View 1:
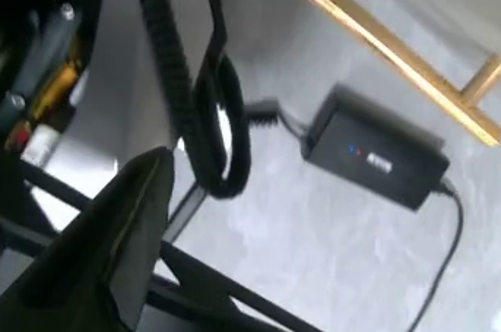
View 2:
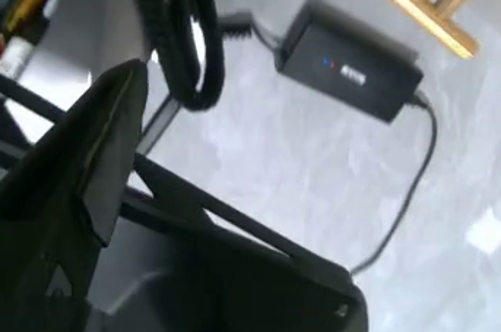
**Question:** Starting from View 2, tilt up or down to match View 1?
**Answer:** up

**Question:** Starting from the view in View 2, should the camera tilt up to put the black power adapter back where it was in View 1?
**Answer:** yes

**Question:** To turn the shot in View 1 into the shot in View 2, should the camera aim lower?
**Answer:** yes

